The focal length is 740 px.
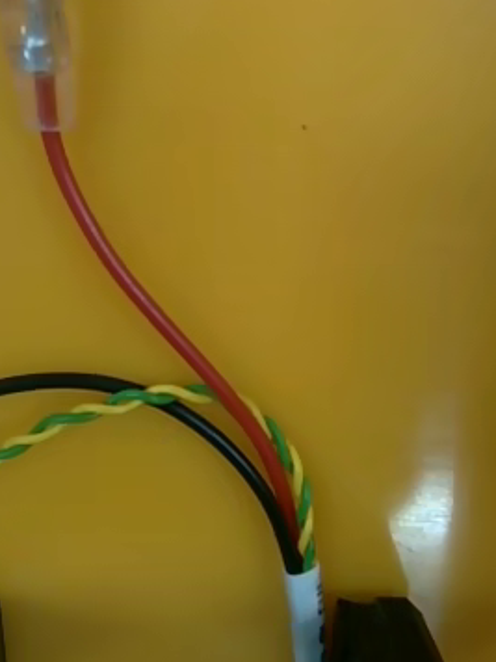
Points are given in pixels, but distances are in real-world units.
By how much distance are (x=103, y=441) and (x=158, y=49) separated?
0.047m

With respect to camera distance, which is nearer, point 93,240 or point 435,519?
point 93,240

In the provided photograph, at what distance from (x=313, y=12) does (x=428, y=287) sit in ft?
0.112

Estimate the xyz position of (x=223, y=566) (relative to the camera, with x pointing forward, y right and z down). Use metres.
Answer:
(0.102, -0.003, 0.031)

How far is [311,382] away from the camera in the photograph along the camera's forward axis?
0.302 feet

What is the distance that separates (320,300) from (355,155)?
1.7 centimetres

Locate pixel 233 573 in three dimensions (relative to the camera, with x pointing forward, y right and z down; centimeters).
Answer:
(10.2, -0.2, 3.3)

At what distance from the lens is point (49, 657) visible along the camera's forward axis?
0.345 feet

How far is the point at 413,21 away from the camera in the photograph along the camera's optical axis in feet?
0.248

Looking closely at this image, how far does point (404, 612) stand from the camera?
0.104 m

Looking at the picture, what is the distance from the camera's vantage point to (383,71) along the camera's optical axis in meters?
0.077

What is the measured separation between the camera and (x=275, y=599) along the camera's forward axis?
0.346 feet

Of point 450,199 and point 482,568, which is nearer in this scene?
point 450,199

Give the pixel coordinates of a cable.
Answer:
[145, 304]

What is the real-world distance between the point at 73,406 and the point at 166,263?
0.022m

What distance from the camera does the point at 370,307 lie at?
0.291ft

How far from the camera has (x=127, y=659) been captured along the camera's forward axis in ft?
0.350

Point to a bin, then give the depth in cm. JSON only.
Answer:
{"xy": [444, 134], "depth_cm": 8.1}
